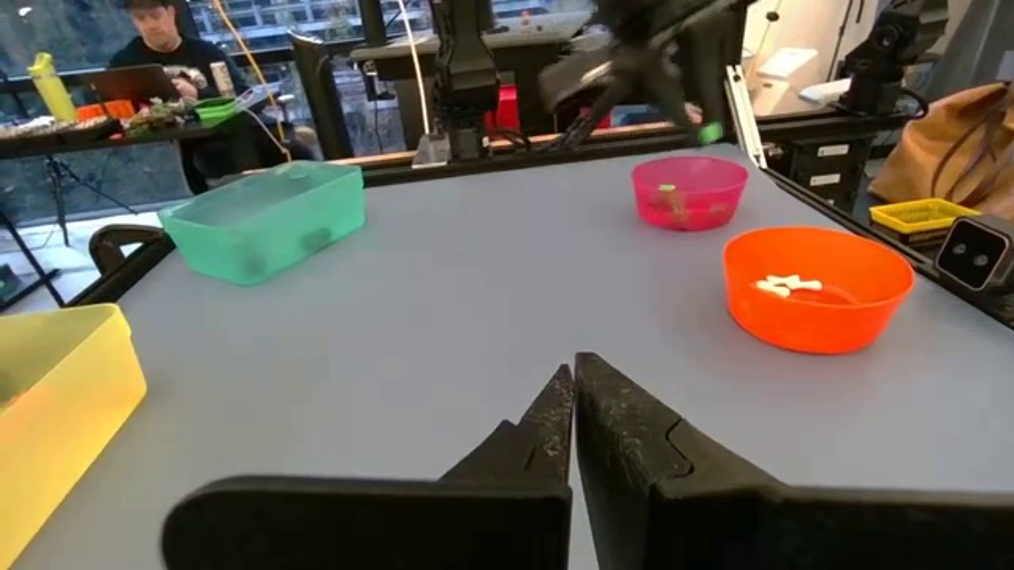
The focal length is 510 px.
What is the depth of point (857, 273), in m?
0.378
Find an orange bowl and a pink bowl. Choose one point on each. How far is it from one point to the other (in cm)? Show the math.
Orange bowl: pixel (829, 322), depth ~ 31.9 cm
Pink bowl: pixel (691, 208), depth ~ 49.9 cm
Offset across the image ~ 10.3 cm
Depth offset = 49.9 - 31.9 = 18.0 cm
Straight-line distance = sqrt(offset across the image**2 + depth offset**2) = sqrt(10.3**2 + 18.0**2) = 20.7 cm
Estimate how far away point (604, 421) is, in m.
0.077
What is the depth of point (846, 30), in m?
3.215
